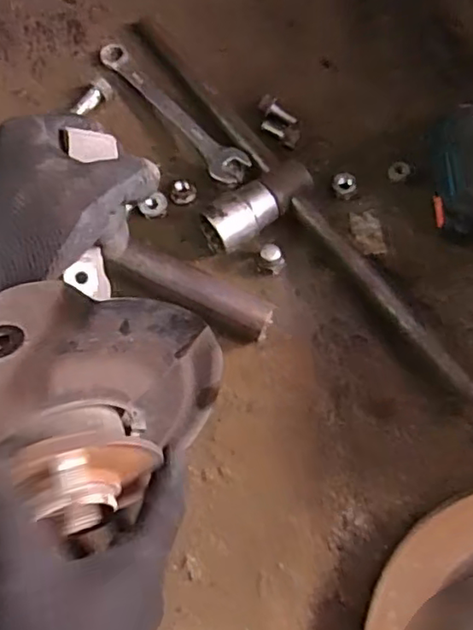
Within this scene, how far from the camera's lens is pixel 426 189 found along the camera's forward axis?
513mm

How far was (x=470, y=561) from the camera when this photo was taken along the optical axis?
40.6cm

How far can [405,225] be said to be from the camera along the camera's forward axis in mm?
511

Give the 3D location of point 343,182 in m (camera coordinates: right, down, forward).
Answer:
(0.092, -0.115, 0.513)

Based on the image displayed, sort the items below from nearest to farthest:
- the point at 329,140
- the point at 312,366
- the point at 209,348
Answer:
the point at 209,348 → the point at 312,366 → the point at 329,140

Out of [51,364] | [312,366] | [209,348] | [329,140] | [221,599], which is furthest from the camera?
[329,140]

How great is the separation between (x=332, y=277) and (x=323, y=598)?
236mm

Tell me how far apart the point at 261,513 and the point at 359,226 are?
0.24 metres

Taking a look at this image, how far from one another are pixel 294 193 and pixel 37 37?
12.23 inches

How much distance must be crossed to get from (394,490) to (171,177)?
12.23 inches

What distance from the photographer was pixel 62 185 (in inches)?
11.36

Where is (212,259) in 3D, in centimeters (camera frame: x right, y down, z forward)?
(-2.1, -4.8, 51.3)

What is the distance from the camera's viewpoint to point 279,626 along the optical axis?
0.42 m

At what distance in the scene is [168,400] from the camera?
0.39 metres

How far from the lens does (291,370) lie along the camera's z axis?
48.1 cm

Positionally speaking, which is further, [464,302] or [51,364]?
[464,302]

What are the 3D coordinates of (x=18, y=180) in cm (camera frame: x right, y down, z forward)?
(-10.5, -6.5, 28.9)

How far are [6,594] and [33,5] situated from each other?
56.1 centimetres

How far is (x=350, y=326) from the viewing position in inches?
19.02

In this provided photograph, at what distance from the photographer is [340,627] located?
16.26 inches

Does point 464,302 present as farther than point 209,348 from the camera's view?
Yes

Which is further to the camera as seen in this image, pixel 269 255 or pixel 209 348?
pixel 269 255

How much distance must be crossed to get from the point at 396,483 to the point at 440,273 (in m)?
0.17
